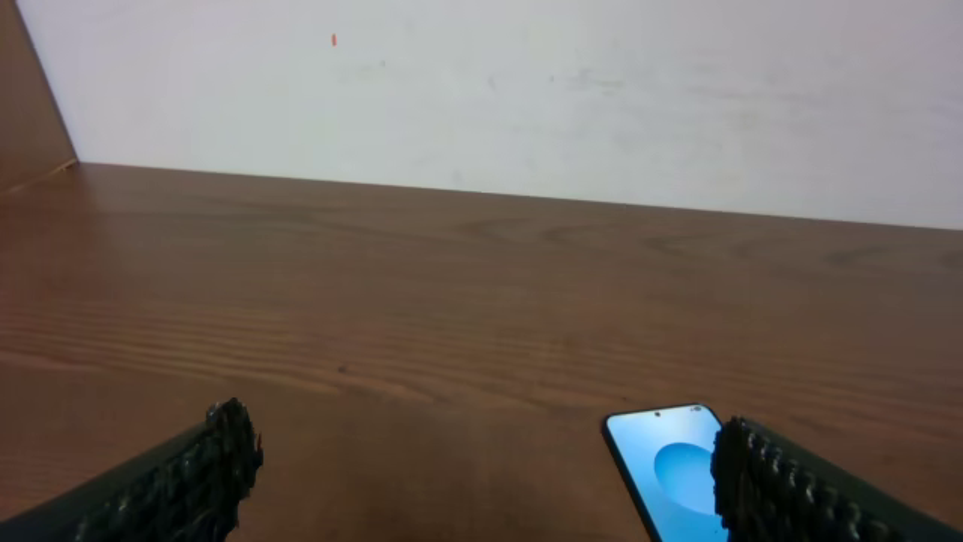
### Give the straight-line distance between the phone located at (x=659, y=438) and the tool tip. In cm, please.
24.0

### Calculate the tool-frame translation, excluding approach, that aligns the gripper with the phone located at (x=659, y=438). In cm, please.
10.7 right, 15.1 down

